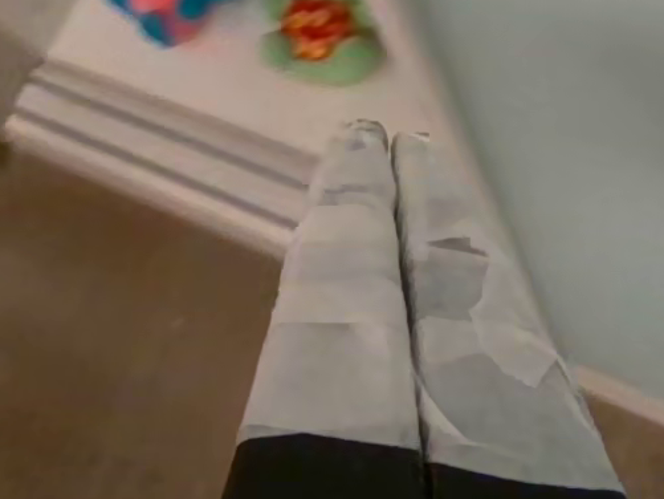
Q1. What's the z-distance of the surface at x=168, y=157 from the camera?
Options: 94 cm | 439 cm | 204 cm
A1. 94 cm

Q2. I wonder if the surface at x=35, y=478 is further away from the camera than the surface at x=628, y=396.
Options: Yes | No
A2. Yes

Q3. how far away is the surface at x=35, y=478 from the surface at x=84, y=352
Options: 15 cm | 7 cm
A3. 15 cm

